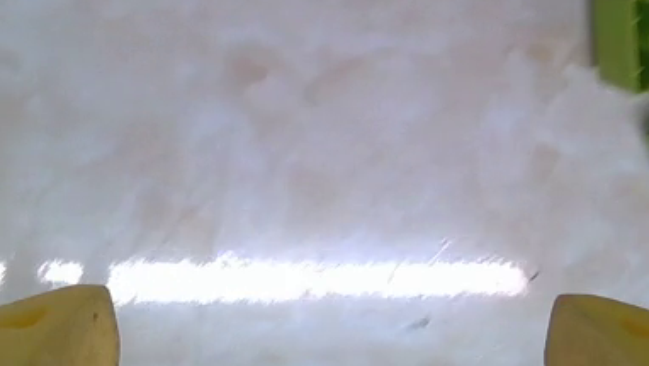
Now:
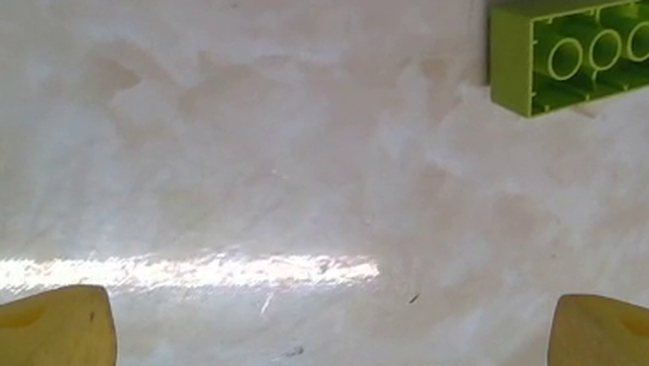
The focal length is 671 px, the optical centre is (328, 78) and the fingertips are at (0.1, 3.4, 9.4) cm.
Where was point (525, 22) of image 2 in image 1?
[624, 2]
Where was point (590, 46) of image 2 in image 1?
out of view
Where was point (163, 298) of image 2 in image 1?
[297, 271]
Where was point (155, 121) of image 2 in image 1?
[283, 110]
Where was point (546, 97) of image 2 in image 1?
out of view
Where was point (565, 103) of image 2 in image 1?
out of view
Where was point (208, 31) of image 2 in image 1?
[325, 28]
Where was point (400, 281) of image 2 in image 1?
[519, 259]
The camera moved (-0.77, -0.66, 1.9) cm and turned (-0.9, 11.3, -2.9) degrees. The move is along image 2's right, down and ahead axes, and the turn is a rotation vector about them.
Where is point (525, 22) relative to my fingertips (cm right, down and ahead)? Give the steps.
Match in image 1: (624, 2)
Lens distortion: small
Corrected for the turn = (624, 2) rotated by (0.9, -11.3, 2.9) degrees = (481, 7)
Shift in x = 481 - 525 = -44 px
Pixels from centre = 481 - 328 = 153 px
Depth = (focal length · move right - pixels from centre · move ahead) / shift = (671 · (-0.77) - 153 · 1.9) / (-44) = (-516.67 - 290.7) / (-44) = -807.37 / (-44) = 18.3 cm
Right of the camera = (x - centre x) · depth / focal length = (525 - 328) · 18.3 / 671 = 5.4 cm
Down from the camera = (y - centre y) · depth / focal length = (22 - 78) · 18.3 / 671 = -1.5 cm
Offset = (right, down, depth) - fingertips = (5.4, -1.5, 18.3) - (0.1, 3.4, 9.4) = (5.3, -4.9, 8.9) cm
Between the fingers? no
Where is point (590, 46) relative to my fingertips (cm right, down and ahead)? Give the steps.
Match in image 1: out of view, so can't triangulate
Estimated depth ≈ 20.5 cm
Right of the camera = (x - centre x) · depth / focal length = (590 - 328) · 20.5 / 671 = 8.0 cm
Down from the camera = (y - centre y) · depth / focal length = (46 - 78) · 20.5 / 671 = -1.0 cm
Offset = (right, down, depth) - fingertips = (8.0, -1.0, 20.5) - (0.1, 3.4, 9.4) = (7.9, -4.4, 11.1) cm
Between the fingers? no
